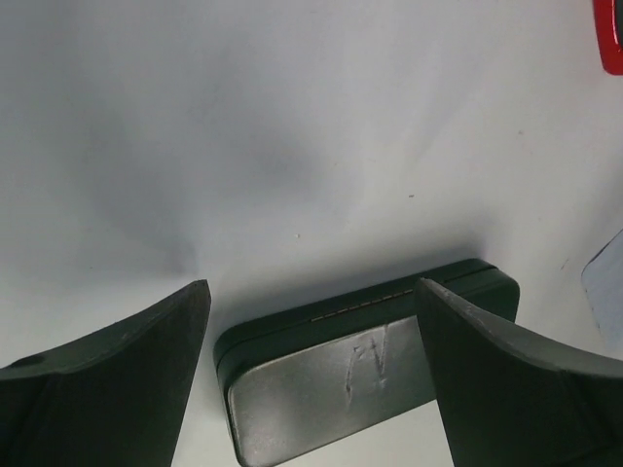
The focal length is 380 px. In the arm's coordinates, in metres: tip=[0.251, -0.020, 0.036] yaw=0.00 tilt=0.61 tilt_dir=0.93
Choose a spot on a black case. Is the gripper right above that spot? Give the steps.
Black case: at (314, 374)
Spot straight below the gripper: (288, 255)
Error right in the picture ≈ 0.002 m
Error up in the picture ≈ -0.048 m
Picture right, in the arm's axes = (cos(yaw), sin(yaw)) = (cos(0.00), sin(0.00)) = (1.000, 0.000)
Picture up, in the arm's axes = (-sin(yaw), cos(yaw)) = (0.000, 1.000)
Move = error right × picture right + error up × picture up = 0.002 × (1.000, 0.000) + (-0.048) × (0.000, 1.000) = (0.002, -0.048) m
Target = tip + move = (0.251, -0.020) + (0.002, -0.048) = (0.253, -0.068) m
Distance to move = √(0.002² + (-0.048)²) = 0.048 m
Lined up (within 0.02 m)? 0.048 ≥ 0.02, so no
